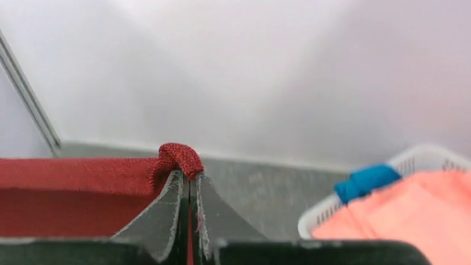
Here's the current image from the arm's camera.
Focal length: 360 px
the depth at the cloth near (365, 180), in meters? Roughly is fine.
around 0.65 meters

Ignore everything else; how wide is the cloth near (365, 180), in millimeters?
around 42 millimeters

